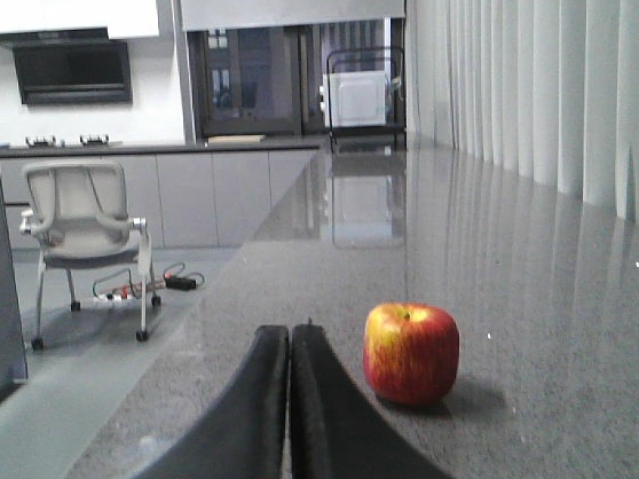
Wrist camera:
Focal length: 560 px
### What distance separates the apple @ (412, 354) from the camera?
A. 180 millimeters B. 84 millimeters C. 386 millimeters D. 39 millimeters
C. 386 millimeters

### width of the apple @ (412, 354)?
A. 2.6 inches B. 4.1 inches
A. 2.6 inches

